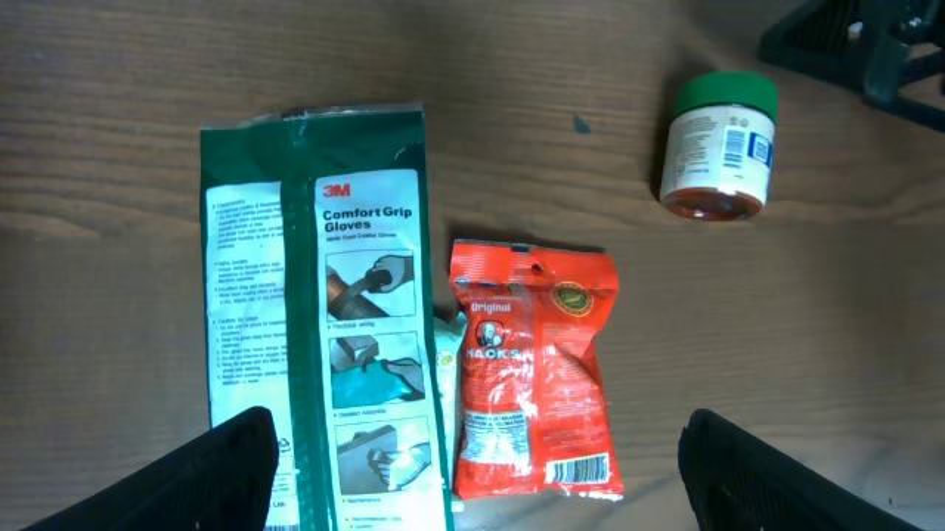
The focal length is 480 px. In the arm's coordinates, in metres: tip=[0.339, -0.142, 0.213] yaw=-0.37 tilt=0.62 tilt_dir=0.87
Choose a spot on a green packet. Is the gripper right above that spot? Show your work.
Green packet: at (313, 176)
Where the gripper would land: (401, 364)
Error right in the picture ≈ -0.054 m
Error up in the picture ≈ 0.108 m
Picture right, in the arm's axes = (cos(yaw), sin(yaw)) = (cos(-0.37), sin(-0.37)) = (0.932, -0.362)
Picture up, in the arm's axes = (-sin(yaw), cos(yaw)) = (0.362, 0.932)
Move = error right × picture right + error up × picture up = -0.054 × (0.932, -0.362) + 0.108 × (0.362, 0.932) = (-0.011, 0.120) m
Goal = tip + move = (0.339, -0.142) + (-0.011, 0.120) = (0.328, -0.022) m
Length of the move = √((-0.011)² + 0.120²) = 0.121 m
Lined up (within 0.02 m)? 0.121 ≥ 0.02, so no
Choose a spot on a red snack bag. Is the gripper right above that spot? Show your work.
Red snack bag: at (536, 294)
Where the gripper would land: (401, 364)
Error right in the picture ≈ 0.083 m
Error up in the picture ≈ 0.042 m
Picture right, in the arm's axes = (cos(yaw), sin(yaw)) = (cos(-0.37), sin(-0.37)) = (0.932, -0.362)
Picture up, in the arm's axes = (-sin(yaw), cos(yaw)) = (0.362, 0.932)
Move = error right × picture right + error up × picture up = 0.083 × (0.932, -0.362) + 0.042 × (0.362, 0.932) = (0.093, 0.009) m
Goal = tip + move = (0.339, -0.142) + (0.093, 0.009) = (0.432, -0.133) m
Length of the move = √(0.093² + 0.009²) = 0.093 m
Lined up (within 0.02 m)? 0.093 ≥ 0.02, so no
